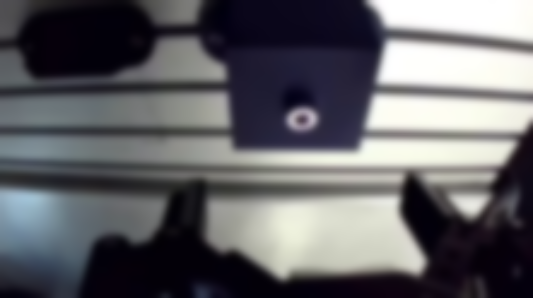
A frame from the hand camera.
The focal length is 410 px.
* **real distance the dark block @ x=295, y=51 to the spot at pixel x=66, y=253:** 47.7 cm.
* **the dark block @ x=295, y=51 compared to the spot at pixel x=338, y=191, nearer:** The dark block @ x=295, y=51.
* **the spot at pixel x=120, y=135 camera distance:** 33.7 cm.
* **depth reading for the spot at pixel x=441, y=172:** 37.7 cm.
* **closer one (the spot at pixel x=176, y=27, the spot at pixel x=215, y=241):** The spot at pixel x=176, y=27.
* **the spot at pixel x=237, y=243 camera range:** 45.9 cm.
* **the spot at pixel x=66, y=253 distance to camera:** 51.0 cm.
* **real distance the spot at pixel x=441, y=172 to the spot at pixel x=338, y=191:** 10.5 cm.
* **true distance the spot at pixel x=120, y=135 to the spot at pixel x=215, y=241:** 18.3 cm.
